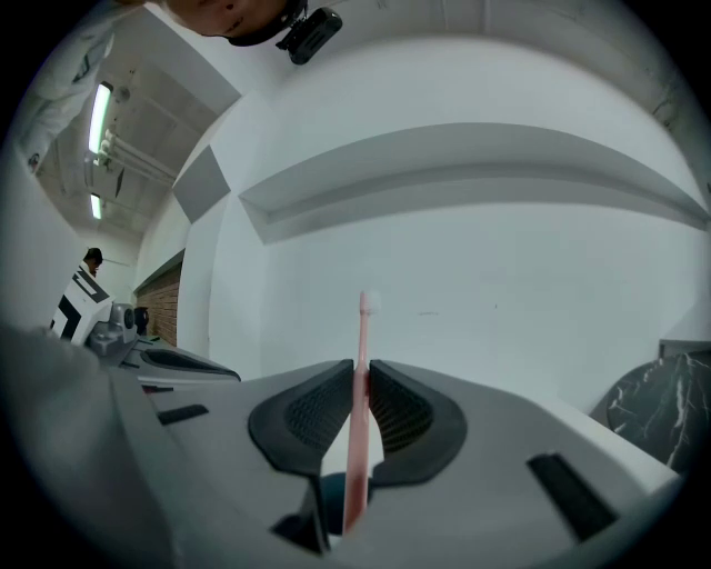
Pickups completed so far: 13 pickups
What's the depth to the spot at pixel (492,216)?
Answer: Around 0.361 meters.
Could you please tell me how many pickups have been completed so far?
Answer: So far, 13 pickups have been completed.
Range to the spot at pixel (230,189)?
Answer: It's about 0.470 meters away.
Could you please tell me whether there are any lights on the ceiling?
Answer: Yes, there are lit ceiling lights on the left side.
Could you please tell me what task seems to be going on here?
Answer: Holding a toothbrush with a gripper
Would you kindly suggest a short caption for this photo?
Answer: Gripper holding a pink toothbrush upright
distance camera the toothbrush at (361,379)
Answer: I'd say 0.104 meters.
